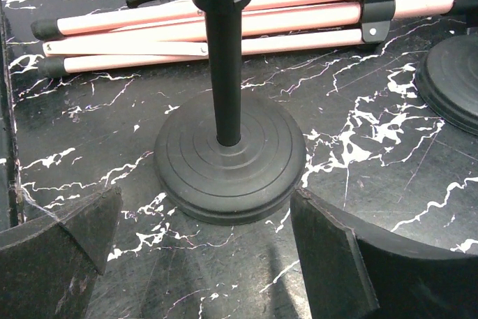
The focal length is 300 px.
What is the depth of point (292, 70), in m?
0.277
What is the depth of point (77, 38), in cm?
27.8
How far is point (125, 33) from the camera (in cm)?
27.5
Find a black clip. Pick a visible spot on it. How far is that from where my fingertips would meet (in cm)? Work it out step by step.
Where the fingertips would meet: at (202, 193), depth ≈ 14.9 cm
Black clip: at (377, 4), depth ≈ 26.2 cm
Ahead = object depth - fingertip depth = 26.2 - 14.9 = 11.3 cm
Right of the fingertips ≈ 14.7 cm
Down from the fingertips ≈ -15.1 cm
Total distance = √(ahead² + right² + down²) = √(11.3² + 14.7² + (-15.1)²) = 23.9 cm
